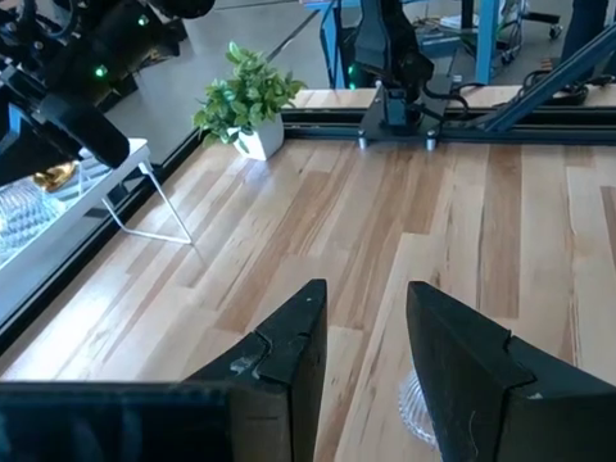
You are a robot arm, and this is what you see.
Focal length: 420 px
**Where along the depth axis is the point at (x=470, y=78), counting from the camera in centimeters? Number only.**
226.6

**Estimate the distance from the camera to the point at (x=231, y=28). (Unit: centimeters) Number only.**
414.7

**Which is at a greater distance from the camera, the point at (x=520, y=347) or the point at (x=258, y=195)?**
point at (x=258, y=195)

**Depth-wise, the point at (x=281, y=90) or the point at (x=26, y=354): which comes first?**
point at (x=26, y=354)

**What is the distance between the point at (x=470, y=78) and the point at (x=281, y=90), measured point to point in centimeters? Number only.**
200.6

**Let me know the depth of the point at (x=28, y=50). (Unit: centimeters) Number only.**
32.0

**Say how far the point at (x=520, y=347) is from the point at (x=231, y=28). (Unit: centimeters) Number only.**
461.8

